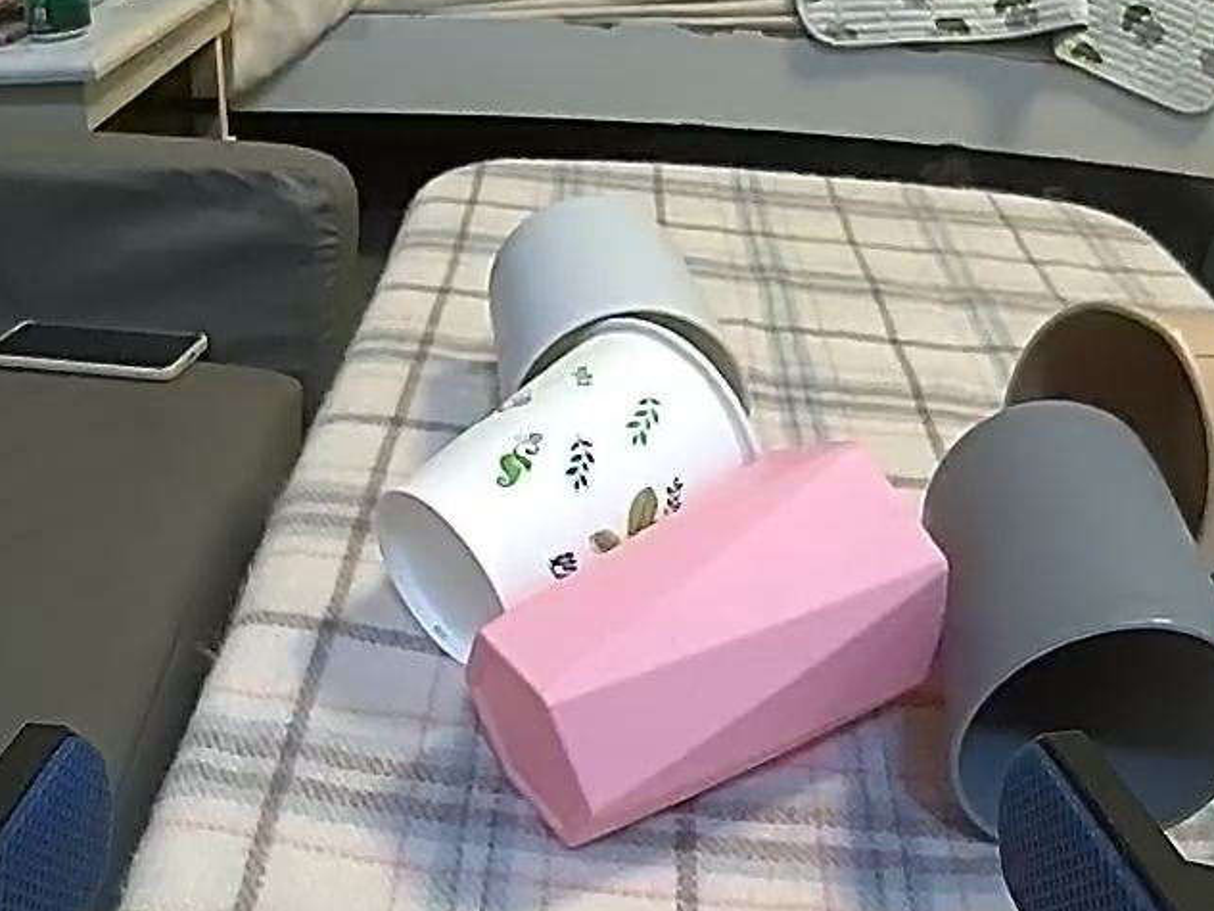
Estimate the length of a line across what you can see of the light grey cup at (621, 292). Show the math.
Actual size ≈ 6.5 cm
Opposite edges: (489, 300), (694, 288)
Apparent size = √((694 − 489)² + (300 − 288)²) = 205 px
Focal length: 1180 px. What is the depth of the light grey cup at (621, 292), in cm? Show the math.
Distance = focal length × actual size ÷ apparent size = 1180 × 6.5 ÷ 205 = 37.4 cm
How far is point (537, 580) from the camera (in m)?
0.270
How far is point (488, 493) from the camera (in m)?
0.273
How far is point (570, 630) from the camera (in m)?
0.237
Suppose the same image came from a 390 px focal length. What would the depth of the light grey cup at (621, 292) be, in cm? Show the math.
Distance = focal length × actual size ÷ apparent size = 390 × 6.5 ÷ 205 = 12.4 cm
